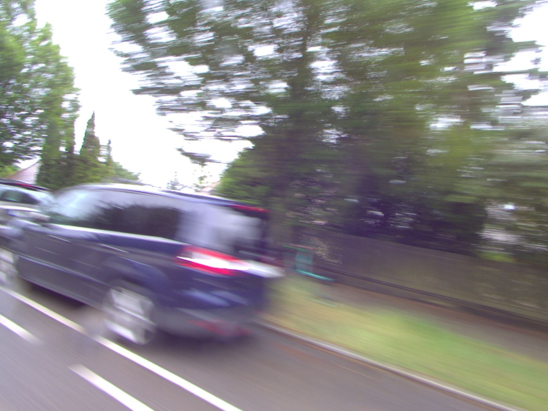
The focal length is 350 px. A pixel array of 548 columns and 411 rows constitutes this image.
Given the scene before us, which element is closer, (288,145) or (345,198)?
(288,145)

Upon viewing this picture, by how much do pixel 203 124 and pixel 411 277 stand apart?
19.8ft

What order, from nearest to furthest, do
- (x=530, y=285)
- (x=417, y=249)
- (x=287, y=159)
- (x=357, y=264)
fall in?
1. (x=287, y=159)
2. (x=530, y=285)
3. (x=357, y=264)
4. (x=417, y=249)

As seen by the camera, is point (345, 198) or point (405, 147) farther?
point (345, 198)

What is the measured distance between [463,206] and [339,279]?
12.1 ft

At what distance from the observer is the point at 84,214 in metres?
4.64

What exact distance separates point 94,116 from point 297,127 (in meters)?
14.5

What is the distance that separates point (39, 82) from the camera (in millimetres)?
13856

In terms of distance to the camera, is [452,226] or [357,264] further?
[357,264]

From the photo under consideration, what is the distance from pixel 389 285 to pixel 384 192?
2.37 meters

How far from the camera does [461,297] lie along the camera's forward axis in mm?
7743

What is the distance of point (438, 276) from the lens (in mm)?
8097

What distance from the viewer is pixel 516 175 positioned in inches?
244

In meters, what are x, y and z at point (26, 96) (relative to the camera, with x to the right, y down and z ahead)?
(-9.18, -3.89, 13.79)

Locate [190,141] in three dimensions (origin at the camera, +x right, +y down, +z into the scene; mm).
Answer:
(-1741, -1289, 7464)

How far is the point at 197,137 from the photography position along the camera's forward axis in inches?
303

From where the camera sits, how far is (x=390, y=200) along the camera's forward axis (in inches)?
346

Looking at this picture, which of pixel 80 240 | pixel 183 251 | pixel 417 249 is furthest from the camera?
pixel 417 249

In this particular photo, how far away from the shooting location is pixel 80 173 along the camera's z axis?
1674 centimetres

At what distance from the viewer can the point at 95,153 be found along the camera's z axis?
16594 millimetres

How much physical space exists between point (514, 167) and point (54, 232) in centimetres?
791

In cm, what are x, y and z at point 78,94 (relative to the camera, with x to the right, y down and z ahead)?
(-873, -480, 1641)

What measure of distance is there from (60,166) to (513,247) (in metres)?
19.6
